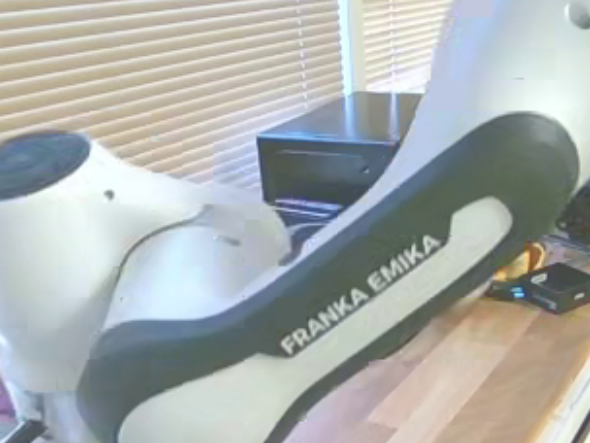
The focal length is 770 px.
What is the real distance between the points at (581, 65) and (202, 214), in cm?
20.8
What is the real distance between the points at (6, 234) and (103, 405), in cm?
10.3
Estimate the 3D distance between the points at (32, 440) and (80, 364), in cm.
6.7
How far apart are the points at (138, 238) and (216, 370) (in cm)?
11.3
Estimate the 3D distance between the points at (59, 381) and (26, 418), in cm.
4.8
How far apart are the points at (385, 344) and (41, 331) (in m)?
0.19
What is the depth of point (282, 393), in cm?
35.0
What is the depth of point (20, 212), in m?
0.37
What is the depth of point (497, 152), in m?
0.30
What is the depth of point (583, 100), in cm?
31.7
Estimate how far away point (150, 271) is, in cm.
38.6
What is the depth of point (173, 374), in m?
0.34
